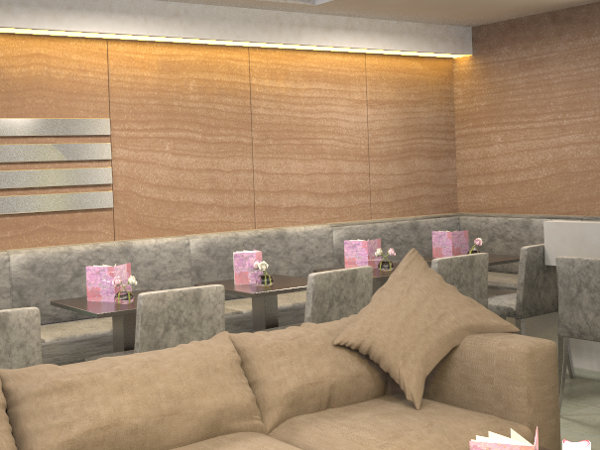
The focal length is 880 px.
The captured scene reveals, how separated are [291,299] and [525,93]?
225 cm

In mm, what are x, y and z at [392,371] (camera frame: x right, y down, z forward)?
(306, 488, 3009)

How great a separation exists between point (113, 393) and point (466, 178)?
14.4 feet

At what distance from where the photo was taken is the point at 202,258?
502 cm

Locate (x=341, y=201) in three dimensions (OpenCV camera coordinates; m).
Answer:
(0.27, -0.16, 5.88)

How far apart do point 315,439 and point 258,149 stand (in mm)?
2967

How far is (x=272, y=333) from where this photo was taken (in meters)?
3.02

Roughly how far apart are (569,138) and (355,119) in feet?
4.50

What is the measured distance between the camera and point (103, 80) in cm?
478

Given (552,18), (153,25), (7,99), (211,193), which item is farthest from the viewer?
(552,18)

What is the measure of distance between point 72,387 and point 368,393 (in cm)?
107

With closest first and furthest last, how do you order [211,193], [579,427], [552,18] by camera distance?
1. [579,427]
2. [211,193]
3. [552,18]

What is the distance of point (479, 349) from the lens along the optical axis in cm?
302

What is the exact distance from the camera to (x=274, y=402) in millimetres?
2860

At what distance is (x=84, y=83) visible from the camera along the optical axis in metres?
4.72

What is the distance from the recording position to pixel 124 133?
4877mm

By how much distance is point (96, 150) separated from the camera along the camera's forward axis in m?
4.76

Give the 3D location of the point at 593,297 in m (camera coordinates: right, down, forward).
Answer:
(1.32, 0.32, 4.11)

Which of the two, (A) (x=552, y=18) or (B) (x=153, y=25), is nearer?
(B) (x=153, y=25)

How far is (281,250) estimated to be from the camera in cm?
536

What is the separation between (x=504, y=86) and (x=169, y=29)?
99.3 inches

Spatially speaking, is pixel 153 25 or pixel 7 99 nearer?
pixel 7 99

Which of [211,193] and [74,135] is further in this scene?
[211,193]
